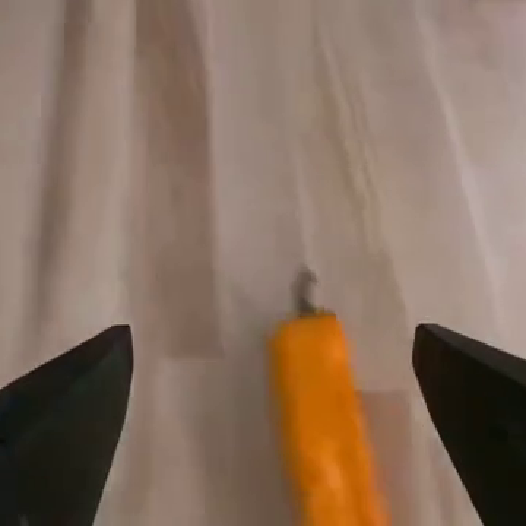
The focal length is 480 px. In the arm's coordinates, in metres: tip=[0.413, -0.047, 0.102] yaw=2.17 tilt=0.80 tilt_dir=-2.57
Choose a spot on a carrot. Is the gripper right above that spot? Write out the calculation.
Carrot: at (323, 417)
Where the gripper would land: (254, 410)
Offset right in the picture ≈ 0.025 m
Offset up in the picture ≈ -0.005 m
Picture right, in the arm's axes = (cos(yaw), sin(yaw)) = (cos(2.17), sin(2.17)) = (-0.564, 0.826)
Picture up, in the arm's axes = (-sin(yaw), cos(yaw)) = (-0.826, -0.564)
Move = offset right × picture right + offset up × picture up = 0.025 × (-0.564, 0.826) + (-0.005) × (-0.826, -0.564) = (-0.010, 0.023) m
New position = tip + move = (0.413, -0.047) + (-0.010, 0.023) = (0.403, -0.024) m
Length of the move = √((-0.010)² + 0.023²) = 0.025 m
Lined up (within 0.02 m)? 0.025 ≥ 0.02, so no
